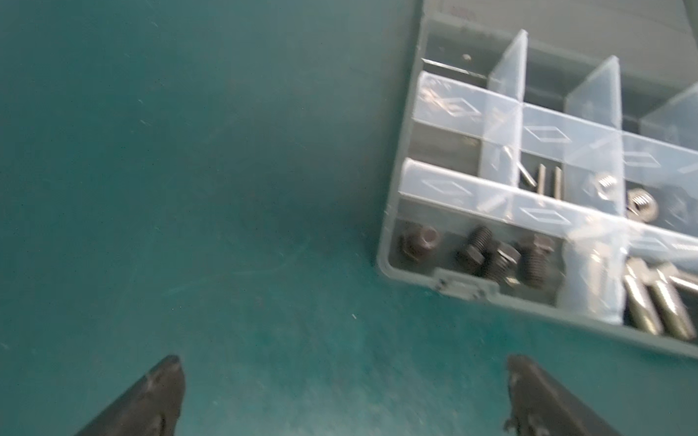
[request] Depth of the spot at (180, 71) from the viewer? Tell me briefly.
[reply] 269mm or so.
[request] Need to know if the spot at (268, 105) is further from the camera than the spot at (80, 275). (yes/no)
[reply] Yes
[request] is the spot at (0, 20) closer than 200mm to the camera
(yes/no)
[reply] No
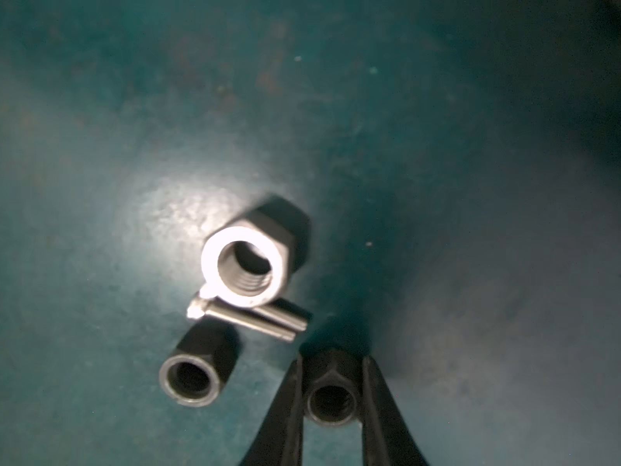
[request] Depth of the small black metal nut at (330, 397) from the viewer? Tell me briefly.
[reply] 91mm or so.
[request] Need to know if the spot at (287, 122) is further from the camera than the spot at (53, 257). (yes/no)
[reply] No
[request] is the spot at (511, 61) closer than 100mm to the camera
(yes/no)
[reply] Yes
